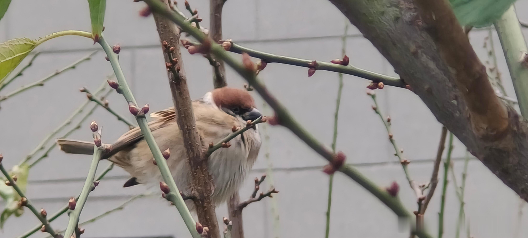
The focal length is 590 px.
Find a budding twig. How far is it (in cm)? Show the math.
Pixel: (62, 125)
Edge pixels: (19, 163), (105, 85)
Size in the image = sqrt((105 - 19)^2 + (163 - 85)^2) = 116 px
True size ≈ 8.2 cm
Distance from the camera = focal length * true size / size in the image = 590 * 8.2 / 116 = 41.7 cm
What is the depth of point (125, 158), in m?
0.47
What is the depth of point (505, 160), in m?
0.22
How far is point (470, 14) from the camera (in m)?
0.20
